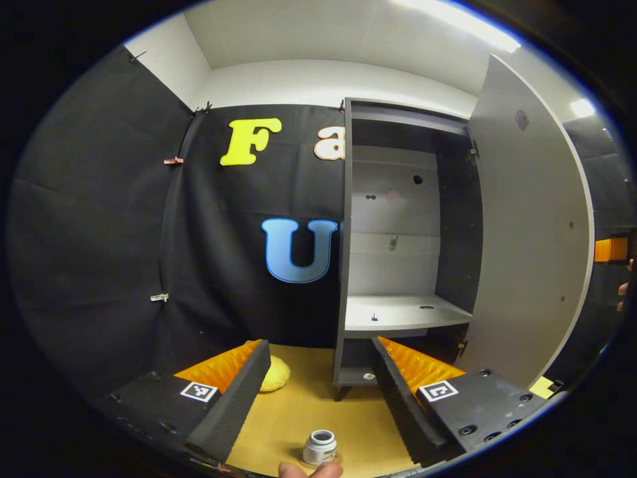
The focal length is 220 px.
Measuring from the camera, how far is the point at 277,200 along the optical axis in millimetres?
900

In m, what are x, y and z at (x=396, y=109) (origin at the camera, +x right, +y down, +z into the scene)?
(0.212, -0.402, 0.452)

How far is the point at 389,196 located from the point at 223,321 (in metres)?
0.94

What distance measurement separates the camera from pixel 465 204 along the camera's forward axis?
0.52 metres

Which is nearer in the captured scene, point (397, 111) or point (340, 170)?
point (397, 111)

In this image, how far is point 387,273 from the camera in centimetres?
71.1

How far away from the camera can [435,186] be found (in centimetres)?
70.6

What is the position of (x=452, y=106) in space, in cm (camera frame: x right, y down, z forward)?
(91.2, -103.6, 95.8)

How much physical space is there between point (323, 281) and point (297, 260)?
5.95 inches

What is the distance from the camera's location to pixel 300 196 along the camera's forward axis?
35.71 inches

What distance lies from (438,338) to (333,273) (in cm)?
52.5

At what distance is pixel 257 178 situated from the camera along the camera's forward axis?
898 mm

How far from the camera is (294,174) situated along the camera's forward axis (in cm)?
91.1

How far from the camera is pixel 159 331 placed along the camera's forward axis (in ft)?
2.24

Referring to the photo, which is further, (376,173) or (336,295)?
(336,295)

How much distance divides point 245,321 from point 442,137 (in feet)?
3.70

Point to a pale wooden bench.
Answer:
[307, 411]

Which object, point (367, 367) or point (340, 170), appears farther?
point (340, 170)
